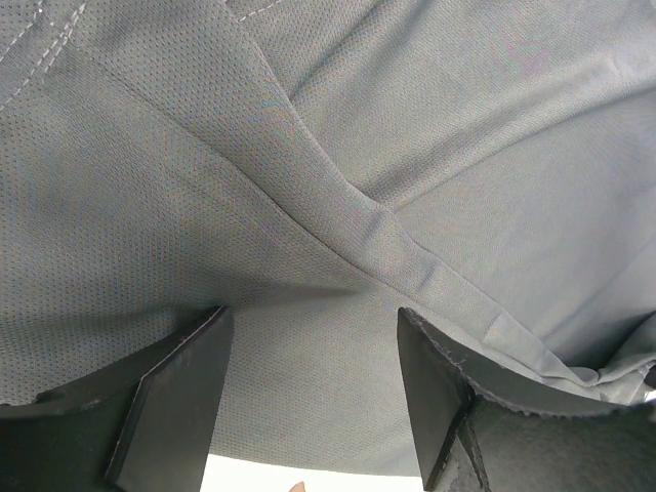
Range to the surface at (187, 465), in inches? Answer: The surface at (187, 465) has a depth from the camera of 4.0 inches.
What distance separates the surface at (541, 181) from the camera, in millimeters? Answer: Looking through the camera, the surface at (541, 181) is about 219 millimeters away.
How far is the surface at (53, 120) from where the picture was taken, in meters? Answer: The surface at (53, 120) lies at roughly 0.109 meters from the camera.
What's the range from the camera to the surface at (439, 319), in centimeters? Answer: In this image, the depth of the surface at (439, 319) is roughly 20.9 centimeters.
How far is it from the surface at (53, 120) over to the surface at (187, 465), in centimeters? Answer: As the crow flies, the surface at (53, 120) to the surface at (187, 465) is 10.0 centimeters.
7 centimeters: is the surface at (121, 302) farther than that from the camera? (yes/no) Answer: yes
